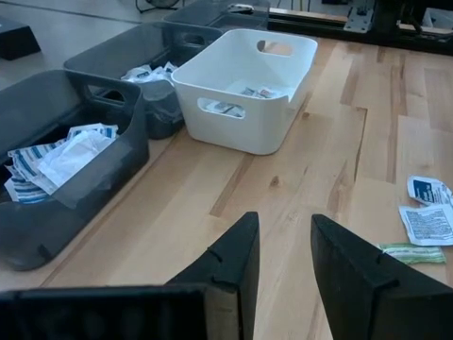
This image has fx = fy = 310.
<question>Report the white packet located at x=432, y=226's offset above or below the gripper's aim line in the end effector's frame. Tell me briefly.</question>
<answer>You need 0.092 meters down.</answer>
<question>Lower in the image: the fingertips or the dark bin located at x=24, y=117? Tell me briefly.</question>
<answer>The fingertips are lower in the image.</answer>
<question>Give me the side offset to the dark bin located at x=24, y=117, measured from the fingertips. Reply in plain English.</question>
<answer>0.271 meters to the left to line up with the dark bin located at x=24, y=117.</answer>
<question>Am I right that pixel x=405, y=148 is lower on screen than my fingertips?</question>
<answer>No.</answer>
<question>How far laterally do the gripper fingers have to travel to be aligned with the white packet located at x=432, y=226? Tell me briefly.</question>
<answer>0.155 meters to the right, more or less.</answer>
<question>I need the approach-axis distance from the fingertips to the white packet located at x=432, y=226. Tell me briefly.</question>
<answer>About 0.161 meters, forward only.</answer>
